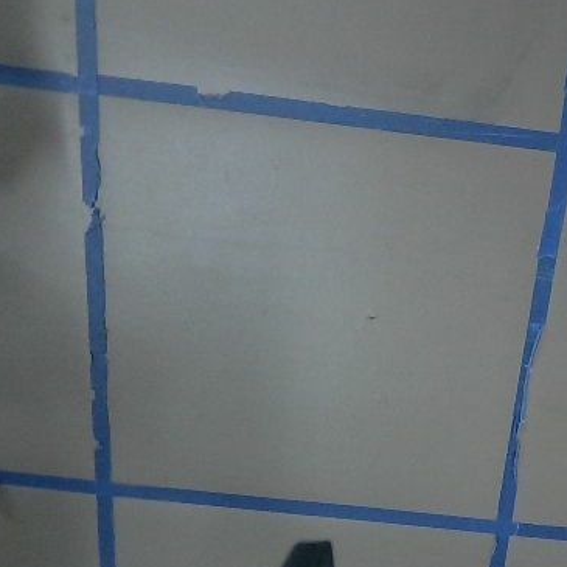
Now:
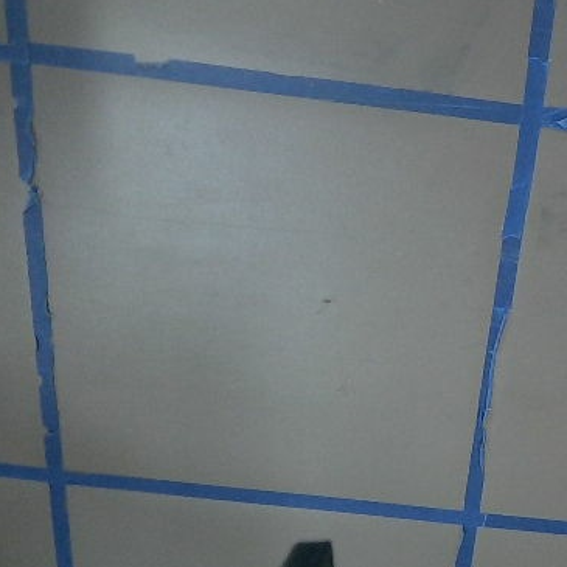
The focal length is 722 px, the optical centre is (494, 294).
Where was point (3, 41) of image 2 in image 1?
[74, 73]
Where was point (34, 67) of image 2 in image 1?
[102, 98]
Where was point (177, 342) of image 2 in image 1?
[227, 358]
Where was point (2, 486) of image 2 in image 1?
[50, 499]
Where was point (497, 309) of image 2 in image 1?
[532, 325]
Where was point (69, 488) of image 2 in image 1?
[116, 500]
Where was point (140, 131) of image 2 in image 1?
[199, 158]
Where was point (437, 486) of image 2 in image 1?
[472, 496]
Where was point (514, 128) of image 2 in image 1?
[551, 155]
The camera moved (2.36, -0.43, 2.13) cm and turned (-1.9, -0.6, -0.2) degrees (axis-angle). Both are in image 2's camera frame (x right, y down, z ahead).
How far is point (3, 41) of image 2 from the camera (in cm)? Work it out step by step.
Same point in image 1: (74, 73)
Lens distortion: small
Corrected for the turn = (74, 73) rotated by (1.9, 0.6, 0.2) degrees = (80, 46)
Disparity in x = 80 - 3 = 77 px
Pixels from centre = 80 - 494 = -414 px
Depth = (focal length × move right - pixels from centre × move ahead) / disparity = (722 × 2.36 - (-414) × 2.13) / 77 = (1703.92 - (-881.82)) / 77 = 2585.74 / 77 = 33.6 cm
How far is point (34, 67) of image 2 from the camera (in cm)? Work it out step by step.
Same point in image 1: (102, 98)
Lens distortion: small
Corrected for the turn = (102, 98) rotated by (1.9, 0.6, 0.2) degrees = (109, 72)
Disparity in x = 109 - 34 = 75 px
Pixels from centre = 109 - 494 = -385 px
Depth = (focal length × move right - pixels from centre × move ahead) / disparity = (722 × 2.36 - (-385) × 2.13) / 75 = (1703.92 - (-820.05)) / 75 = 2523.97 / 75 = 33.7 cm
